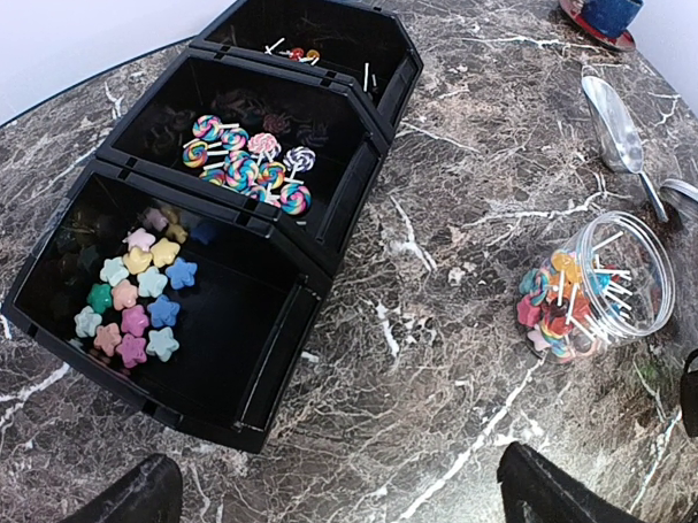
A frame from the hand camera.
Judging from the image, how far is the spot at pixel (557, 90) from the spot at pixel (453, 99)? (Unit: m) Reply in plain English.
The segment joining the spot at pixel (557, 90) and the spot at pixel (453, 99) has a length of 0.161 m.
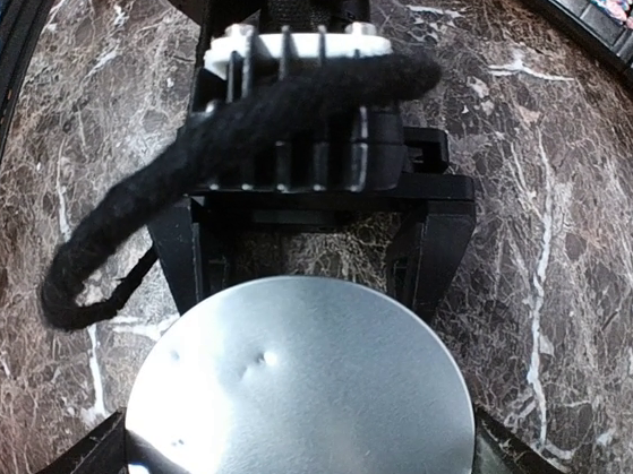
Judging from the image, how far is the spot at pixel (358, 327) from the spot at pixel (583, 49)? (Unit: m) Reply in plain English.
The segment joining the spot at pixel (358, 327) and the spot at pixel (583, 49) has a length of 0.290 m.
